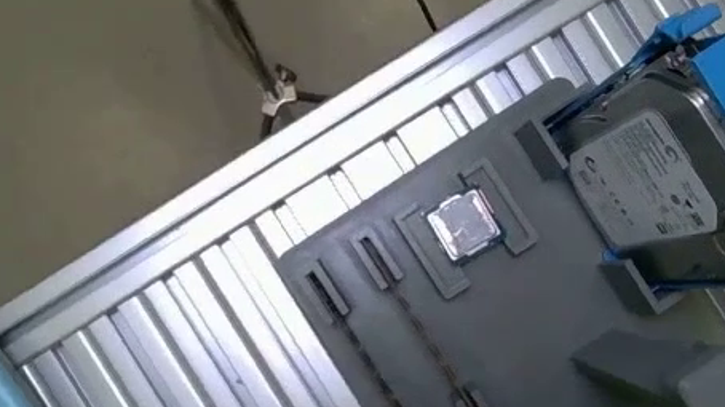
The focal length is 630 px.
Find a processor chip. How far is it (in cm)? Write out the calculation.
Location: (465, 227)
Endpoints: (450, 197), (477, 251)
Apparent size = sqrt((477 - 450)^2 + (251 - 197)^2) = 60 px
Real size ≈ 3.5 cm
Distance from the camera = focal length * real size / apparent size = 630 * 3.5 / 60 = 36.8 cm
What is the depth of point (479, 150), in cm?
37.1
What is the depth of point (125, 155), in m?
1.120
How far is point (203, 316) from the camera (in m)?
0.378
